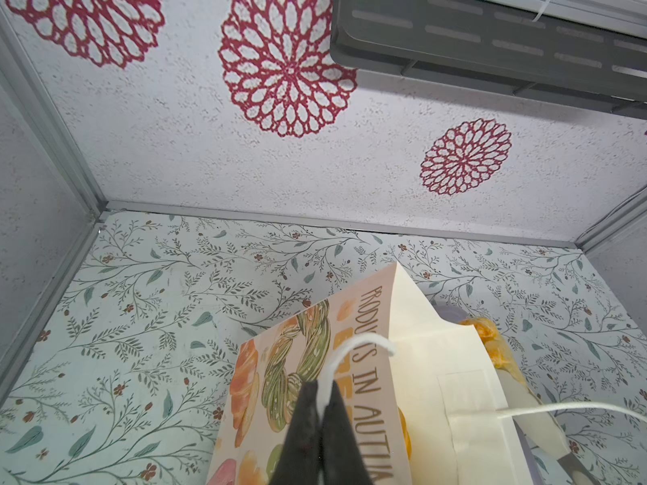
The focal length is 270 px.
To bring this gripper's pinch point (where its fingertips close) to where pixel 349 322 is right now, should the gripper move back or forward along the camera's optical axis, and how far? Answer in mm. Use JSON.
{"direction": "forward", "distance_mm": 108}

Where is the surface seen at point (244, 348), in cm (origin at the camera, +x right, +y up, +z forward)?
(-10.2, -12.7, 34.8)

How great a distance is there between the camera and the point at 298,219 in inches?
23.75

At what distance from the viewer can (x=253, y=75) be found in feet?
1.356

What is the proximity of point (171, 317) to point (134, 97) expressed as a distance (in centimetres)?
33.4

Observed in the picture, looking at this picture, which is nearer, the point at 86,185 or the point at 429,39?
the point at 429,39

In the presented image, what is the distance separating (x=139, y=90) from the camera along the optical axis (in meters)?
0.418

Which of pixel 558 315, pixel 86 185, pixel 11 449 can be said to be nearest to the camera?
pixel 11 449

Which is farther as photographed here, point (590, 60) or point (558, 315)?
point (558, 315)

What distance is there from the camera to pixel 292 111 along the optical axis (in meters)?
0.458

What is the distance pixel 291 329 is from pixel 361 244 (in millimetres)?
356

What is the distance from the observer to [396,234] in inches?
24.77

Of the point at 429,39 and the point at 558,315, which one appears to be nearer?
the point at 429,39

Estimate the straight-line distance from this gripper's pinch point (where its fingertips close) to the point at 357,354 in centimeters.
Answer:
8.7

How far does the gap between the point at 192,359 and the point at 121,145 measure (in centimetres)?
37.8

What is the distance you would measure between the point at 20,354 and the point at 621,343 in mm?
1048

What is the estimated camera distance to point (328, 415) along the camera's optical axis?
2.99 inches

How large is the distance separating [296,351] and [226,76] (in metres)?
0.390

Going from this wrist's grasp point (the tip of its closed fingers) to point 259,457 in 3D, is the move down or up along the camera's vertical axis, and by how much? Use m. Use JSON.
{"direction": "down", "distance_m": 0.104}

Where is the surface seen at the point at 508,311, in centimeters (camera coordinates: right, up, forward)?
(37.4, -13.0, 55.8)

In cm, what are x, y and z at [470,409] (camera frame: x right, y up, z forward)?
(12.7, -13.6, 23.9)

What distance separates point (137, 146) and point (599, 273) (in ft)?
3.631

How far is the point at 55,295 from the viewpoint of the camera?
16.86 inches

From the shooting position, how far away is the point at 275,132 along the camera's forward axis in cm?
48.4

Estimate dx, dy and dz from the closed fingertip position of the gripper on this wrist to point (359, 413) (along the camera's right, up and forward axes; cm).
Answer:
(2.3, -4.1, 6.1)

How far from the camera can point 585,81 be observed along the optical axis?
0.339 metres

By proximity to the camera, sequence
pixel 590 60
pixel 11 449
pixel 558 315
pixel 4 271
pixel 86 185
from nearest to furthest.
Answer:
1. pixel 11 449
2. pixel 590 60
3. pixel 4 271
4. pixel 86 185
5. pixel 558 315
